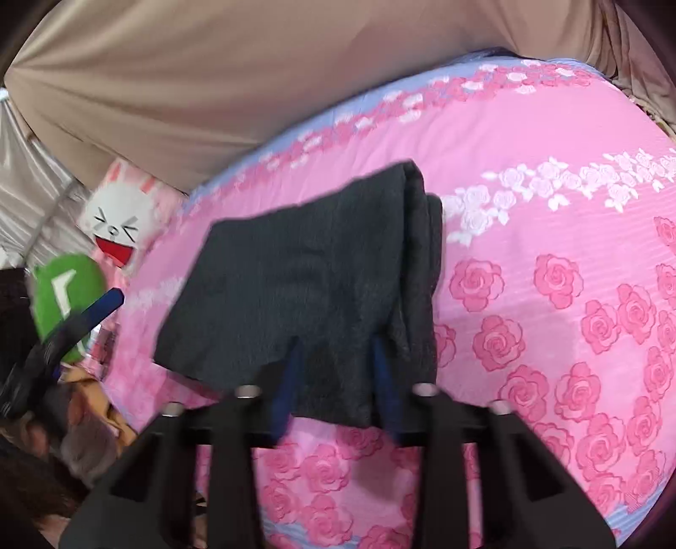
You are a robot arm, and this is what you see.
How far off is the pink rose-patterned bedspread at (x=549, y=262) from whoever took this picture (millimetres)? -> 141 millimetres
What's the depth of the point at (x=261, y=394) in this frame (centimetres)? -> 7.5 centimetres
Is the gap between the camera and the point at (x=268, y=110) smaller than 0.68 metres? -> Yes
